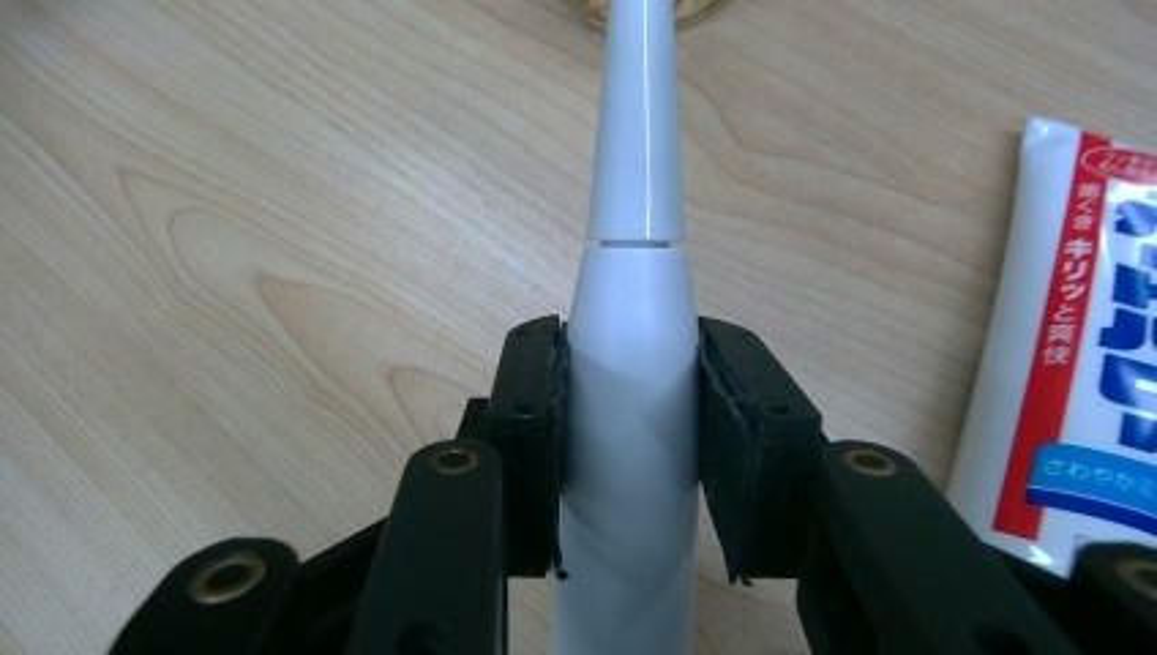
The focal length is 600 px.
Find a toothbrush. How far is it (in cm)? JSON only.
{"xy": [623, 607], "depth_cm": 9.4}
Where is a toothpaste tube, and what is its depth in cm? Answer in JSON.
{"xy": [1054, 470], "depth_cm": 12.1}
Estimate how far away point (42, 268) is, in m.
0.20
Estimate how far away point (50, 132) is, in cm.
21.3
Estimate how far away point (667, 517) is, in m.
0.09
